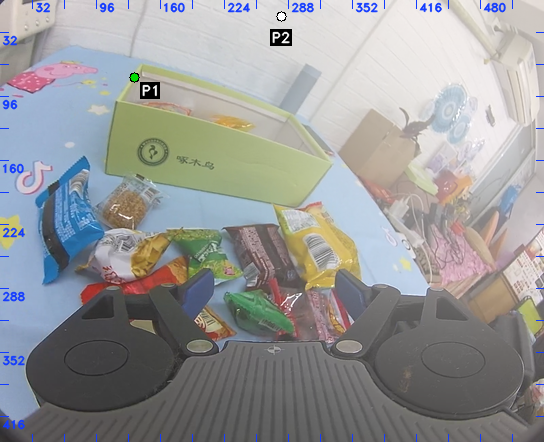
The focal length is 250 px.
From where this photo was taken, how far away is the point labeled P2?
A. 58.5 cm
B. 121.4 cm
A
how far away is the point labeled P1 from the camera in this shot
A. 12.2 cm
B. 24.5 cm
B
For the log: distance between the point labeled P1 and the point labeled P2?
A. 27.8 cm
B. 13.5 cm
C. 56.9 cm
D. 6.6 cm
C
